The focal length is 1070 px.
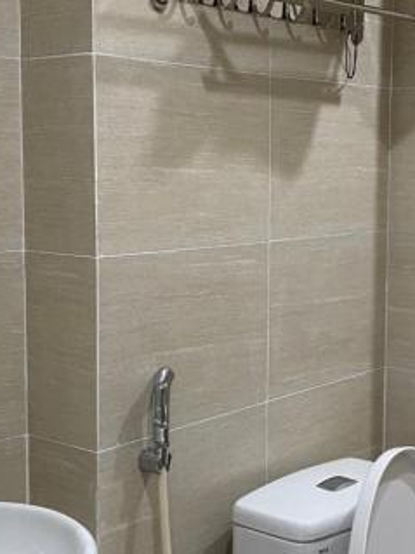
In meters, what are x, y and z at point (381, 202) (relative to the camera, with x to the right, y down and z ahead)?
(0.38, -0.17, 2.35)

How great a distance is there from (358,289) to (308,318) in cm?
20

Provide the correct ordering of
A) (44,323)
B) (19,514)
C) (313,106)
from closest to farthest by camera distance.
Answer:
1. (19,514)
2. (44,323)
3. (313,106)

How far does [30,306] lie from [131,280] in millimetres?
189

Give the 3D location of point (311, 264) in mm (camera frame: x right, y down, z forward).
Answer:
(211, -25, 2151)

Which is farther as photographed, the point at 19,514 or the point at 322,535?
the point at 322,535

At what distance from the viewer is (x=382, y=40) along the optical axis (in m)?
2.31

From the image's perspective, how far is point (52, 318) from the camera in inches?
69.9

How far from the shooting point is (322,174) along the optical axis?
7.07 ft

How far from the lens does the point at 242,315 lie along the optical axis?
1974 millimetres

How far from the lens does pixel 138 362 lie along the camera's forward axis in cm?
177

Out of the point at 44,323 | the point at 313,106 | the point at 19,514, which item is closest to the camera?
the point at 19,514

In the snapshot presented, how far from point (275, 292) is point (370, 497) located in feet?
1.44

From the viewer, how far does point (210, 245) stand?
1.89 m

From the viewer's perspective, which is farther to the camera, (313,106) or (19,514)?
(313,106)

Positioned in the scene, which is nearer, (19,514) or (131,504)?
(19,514)

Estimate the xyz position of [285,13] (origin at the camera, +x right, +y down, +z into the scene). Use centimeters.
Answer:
(15, -50, 202)

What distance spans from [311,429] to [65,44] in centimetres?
95

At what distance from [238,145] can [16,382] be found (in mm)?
577

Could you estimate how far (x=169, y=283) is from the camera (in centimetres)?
182

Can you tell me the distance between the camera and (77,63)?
1681 mm

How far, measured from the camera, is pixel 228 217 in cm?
192

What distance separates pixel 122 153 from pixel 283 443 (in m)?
0.72
